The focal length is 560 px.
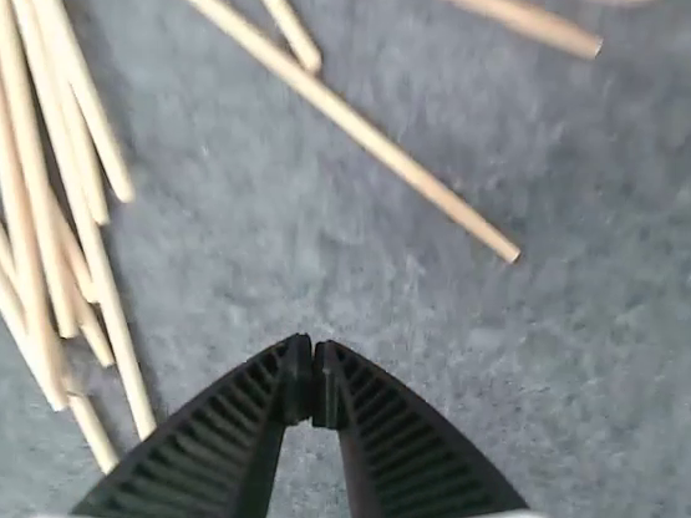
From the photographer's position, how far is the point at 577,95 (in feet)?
0.569

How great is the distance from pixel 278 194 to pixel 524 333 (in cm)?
9.3

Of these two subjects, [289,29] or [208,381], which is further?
[208,381]

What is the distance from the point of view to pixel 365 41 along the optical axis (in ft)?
0.568

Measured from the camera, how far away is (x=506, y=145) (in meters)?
0.176

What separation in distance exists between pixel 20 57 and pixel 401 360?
0.501 ft

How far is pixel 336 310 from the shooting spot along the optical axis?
7.36 inches

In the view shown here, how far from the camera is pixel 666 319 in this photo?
18.3cm

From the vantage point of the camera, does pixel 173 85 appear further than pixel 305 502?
No

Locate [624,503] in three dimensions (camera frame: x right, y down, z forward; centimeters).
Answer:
(9.8, 8.6, 19.5)

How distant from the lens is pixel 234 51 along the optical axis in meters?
0.175

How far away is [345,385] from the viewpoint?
0.367ft

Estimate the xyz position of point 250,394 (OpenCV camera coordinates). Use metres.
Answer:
(-0.019, 0.027, 0.111)

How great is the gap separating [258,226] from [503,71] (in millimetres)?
91

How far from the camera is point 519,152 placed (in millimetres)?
176

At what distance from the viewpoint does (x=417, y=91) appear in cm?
17.5

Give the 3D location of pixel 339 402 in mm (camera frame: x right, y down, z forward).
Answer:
(-1, 29, 112)

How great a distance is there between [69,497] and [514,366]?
0.537 ft

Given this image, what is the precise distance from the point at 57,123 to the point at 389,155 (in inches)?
4.09
